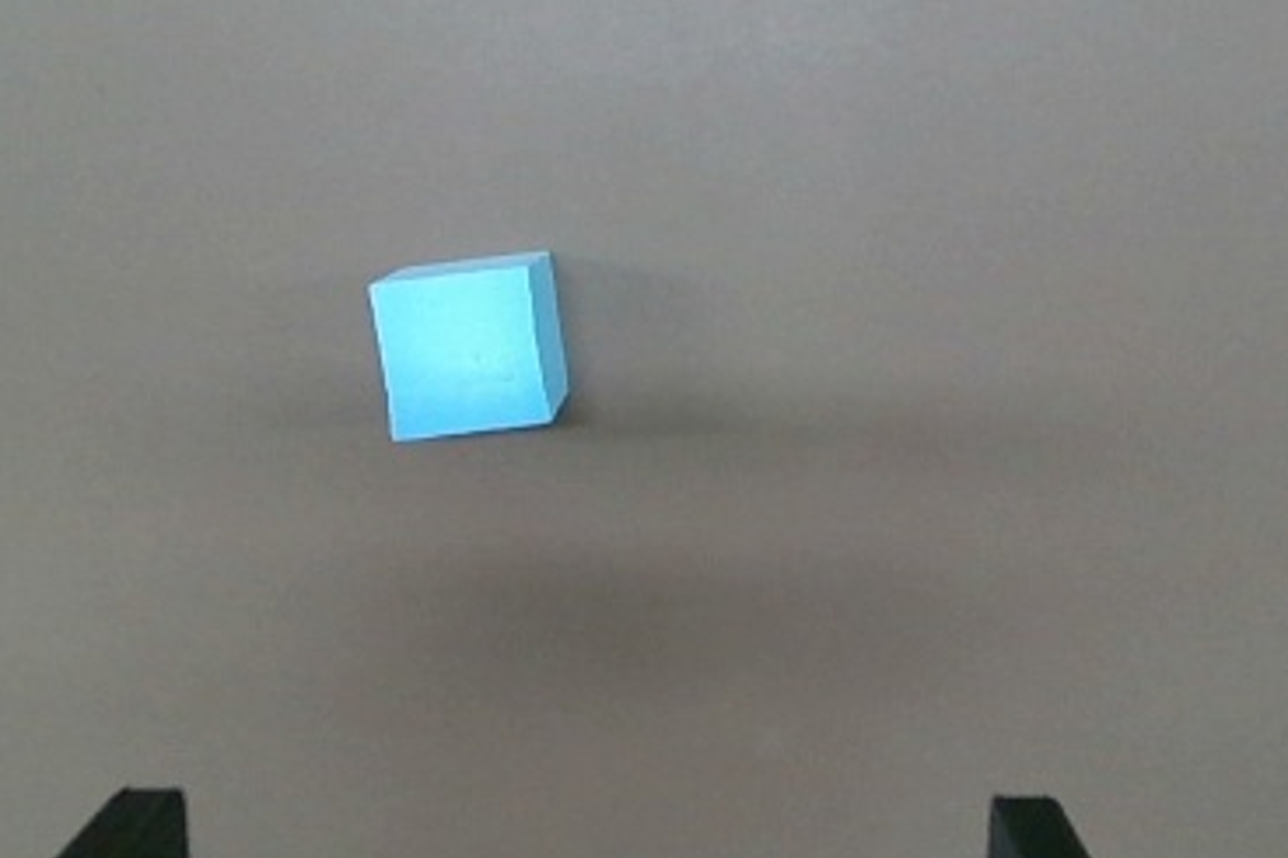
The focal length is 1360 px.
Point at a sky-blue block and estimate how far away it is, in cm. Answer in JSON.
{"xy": [470, 327], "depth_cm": 50.3}
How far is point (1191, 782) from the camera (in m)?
0.585
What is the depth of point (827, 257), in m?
0.553
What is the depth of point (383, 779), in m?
0.594
